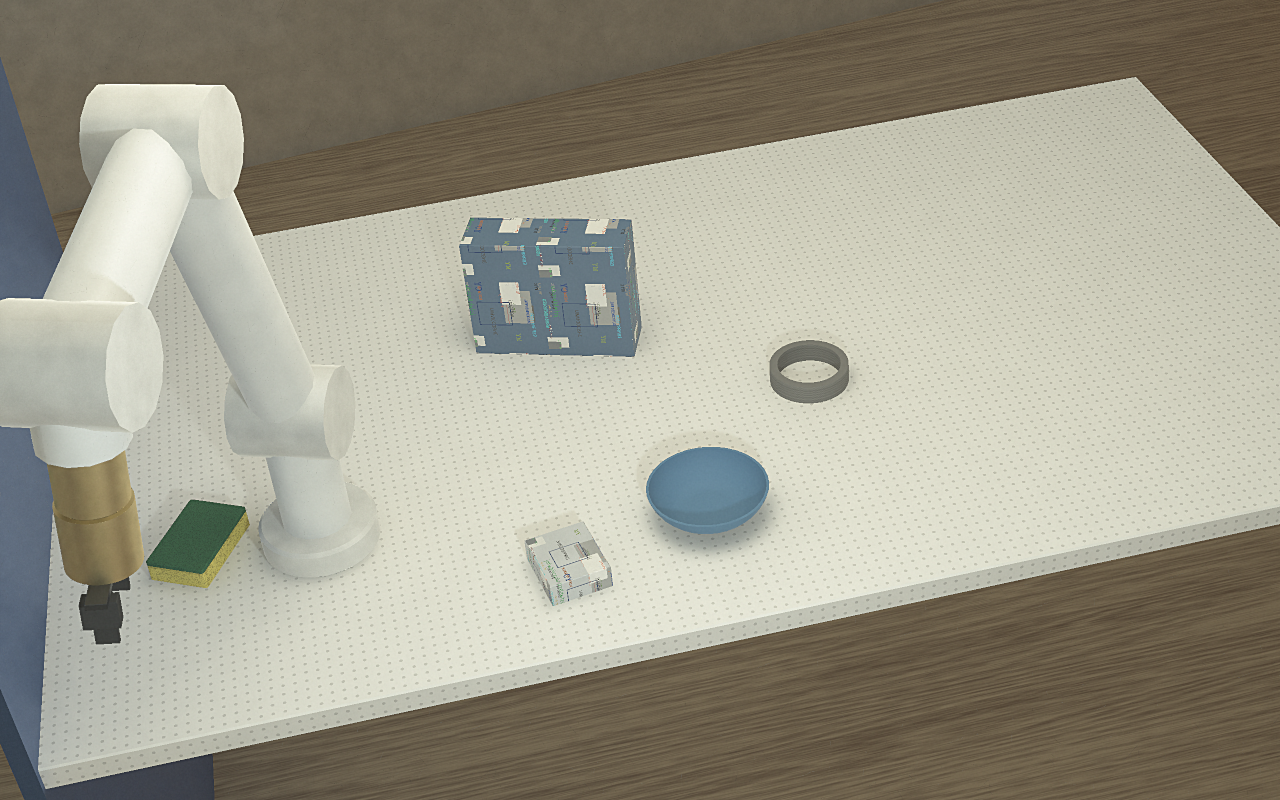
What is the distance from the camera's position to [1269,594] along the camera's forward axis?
3122 mm

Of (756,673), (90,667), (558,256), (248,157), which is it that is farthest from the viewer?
(248,157)

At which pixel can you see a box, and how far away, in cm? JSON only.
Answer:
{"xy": [568, 563], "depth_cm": 193.8}

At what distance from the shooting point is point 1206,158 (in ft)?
8.310

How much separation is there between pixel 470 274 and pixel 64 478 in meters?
0.857

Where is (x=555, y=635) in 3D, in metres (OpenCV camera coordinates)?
(-0.087, 0.244, 1.895)

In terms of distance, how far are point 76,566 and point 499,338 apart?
87.5cm

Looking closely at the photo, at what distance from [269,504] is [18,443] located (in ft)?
0.924

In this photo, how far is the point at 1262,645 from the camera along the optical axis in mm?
3030

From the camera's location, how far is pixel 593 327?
224.9cm

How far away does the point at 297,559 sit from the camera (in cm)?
197.4

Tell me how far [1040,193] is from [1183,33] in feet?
8.180

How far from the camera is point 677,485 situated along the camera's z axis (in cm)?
205.1

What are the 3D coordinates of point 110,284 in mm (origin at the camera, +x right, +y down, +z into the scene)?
(-413, -90, 1428)

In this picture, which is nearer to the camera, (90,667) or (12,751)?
(12,751)

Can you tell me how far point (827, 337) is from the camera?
227.0cm

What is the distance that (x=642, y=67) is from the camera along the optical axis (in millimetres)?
4791

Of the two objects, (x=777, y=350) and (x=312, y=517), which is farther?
(x=777, y=350)

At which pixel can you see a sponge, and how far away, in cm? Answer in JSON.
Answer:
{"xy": [198, 543], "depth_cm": 201.1}
